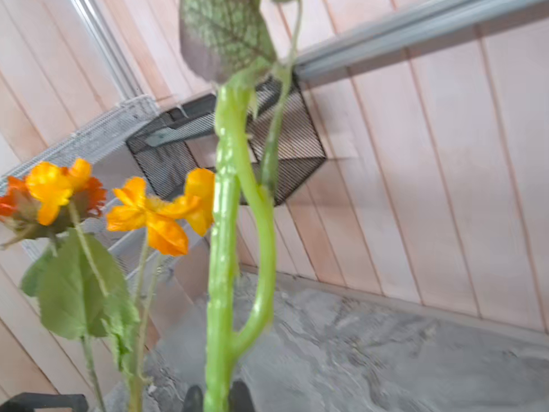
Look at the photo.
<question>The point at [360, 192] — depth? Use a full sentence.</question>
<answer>The camera sees the point at [360, 192] at a depth of 592mm.</answer>
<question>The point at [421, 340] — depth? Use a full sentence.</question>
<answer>The camera sees the point at [421, 340] at a depth of 556mm.</answer>
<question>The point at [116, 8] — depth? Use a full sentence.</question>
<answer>The camera sees the point at [116, 8] at a depth of 693mm.</answer>
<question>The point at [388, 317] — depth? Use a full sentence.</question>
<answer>The camera sees the point at [388, 317] at a depth of 607mm.</answer>
